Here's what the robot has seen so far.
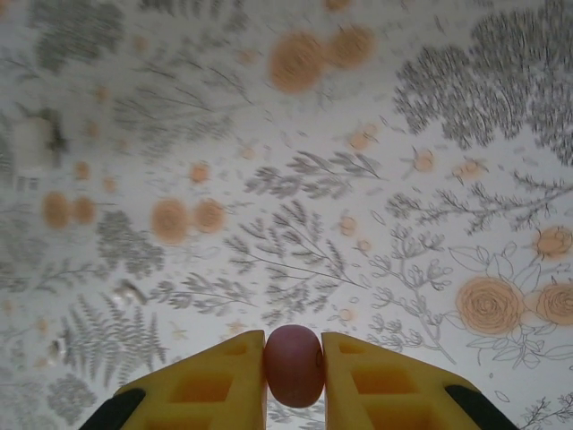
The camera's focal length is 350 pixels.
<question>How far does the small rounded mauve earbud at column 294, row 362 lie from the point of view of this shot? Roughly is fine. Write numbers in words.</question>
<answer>Eight centimetres</answer>
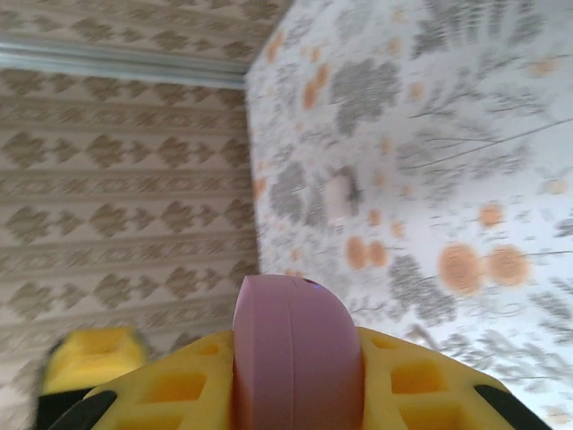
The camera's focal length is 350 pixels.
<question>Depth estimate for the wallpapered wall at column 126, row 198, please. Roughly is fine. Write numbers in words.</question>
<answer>Seventy-two centimetres</answer>
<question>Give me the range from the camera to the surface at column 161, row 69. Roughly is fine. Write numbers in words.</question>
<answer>Seventy-five centimetres</answer>
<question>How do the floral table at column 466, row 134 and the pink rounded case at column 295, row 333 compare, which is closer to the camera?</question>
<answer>The pink rounded case</answer>
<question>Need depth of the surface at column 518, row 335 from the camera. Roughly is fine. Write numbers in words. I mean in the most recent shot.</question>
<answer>Twenty-four centimetres</answer>
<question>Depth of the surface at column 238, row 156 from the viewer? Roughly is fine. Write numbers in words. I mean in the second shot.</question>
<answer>Eighty-two centimetres</answer>
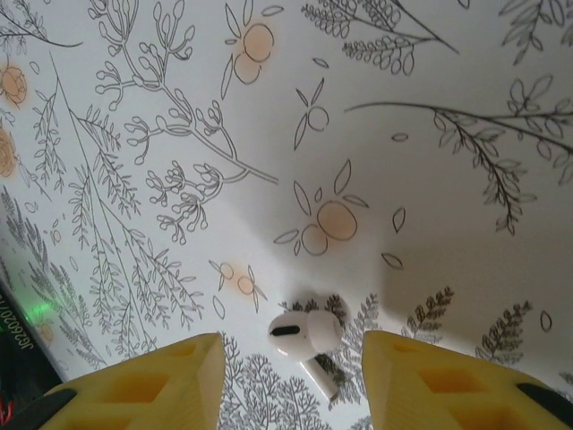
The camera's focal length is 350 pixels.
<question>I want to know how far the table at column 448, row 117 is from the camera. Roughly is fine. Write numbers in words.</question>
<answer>Nine centimetres</answer>
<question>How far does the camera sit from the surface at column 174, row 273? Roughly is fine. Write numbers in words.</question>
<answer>Fourteen centimetres</answer>
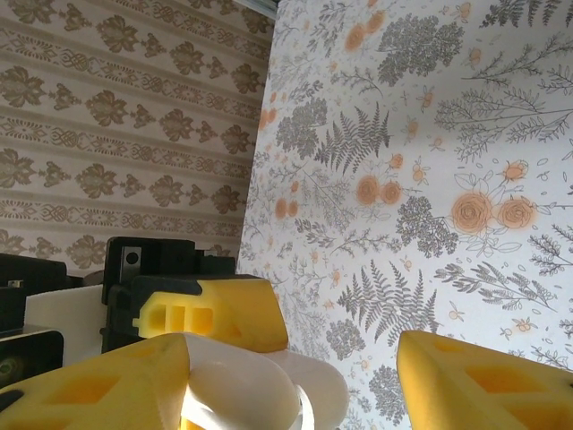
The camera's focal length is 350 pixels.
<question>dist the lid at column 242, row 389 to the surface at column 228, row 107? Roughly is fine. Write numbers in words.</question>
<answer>Seventy-seven centimetres</answer>
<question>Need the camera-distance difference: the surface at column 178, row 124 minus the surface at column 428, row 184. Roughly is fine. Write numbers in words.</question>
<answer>Thirty-five centimetres</answer>
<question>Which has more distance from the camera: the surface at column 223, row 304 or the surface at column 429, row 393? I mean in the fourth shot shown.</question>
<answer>The surface at column 223, row 304</answer>
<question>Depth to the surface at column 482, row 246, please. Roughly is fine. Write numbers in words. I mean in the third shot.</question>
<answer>Nine centimetres</answer>
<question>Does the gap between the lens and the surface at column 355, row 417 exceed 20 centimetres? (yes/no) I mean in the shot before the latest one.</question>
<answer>No</answer>
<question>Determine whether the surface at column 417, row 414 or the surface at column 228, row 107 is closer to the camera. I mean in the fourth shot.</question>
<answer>The surface at column 417, row 414</answer>
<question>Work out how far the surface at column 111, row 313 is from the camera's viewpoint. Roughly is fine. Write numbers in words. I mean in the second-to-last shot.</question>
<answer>Seventeen centimetres</answer>
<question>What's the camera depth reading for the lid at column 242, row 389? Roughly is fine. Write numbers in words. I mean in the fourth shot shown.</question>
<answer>Nine centimetres</answer>
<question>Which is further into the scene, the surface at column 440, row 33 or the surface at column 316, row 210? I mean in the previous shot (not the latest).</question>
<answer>The surface at column 316, row 210</answer>
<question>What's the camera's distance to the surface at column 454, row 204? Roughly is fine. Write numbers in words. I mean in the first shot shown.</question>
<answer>Twenty-three centimetres</answer>
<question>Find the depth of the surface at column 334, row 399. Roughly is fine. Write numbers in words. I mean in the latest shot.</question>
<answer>Ten centimetres</answer>
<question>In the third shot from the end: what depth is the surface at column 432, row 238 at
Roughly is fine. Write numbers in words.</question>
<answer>Thirty-one centimetres</answer>
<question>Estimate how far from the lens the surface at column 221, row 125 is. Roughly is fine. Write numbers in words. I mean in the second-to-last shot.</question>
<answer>Twelve centimetres</answer>
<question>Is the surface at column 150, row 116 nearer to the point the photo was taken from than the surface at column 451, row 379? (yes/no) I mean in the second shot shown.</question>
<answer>No</answer>
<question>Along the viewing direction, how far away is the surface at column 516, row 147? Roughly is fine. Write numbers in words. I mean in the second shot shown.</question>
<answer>Twenty-four centimetres</answer>
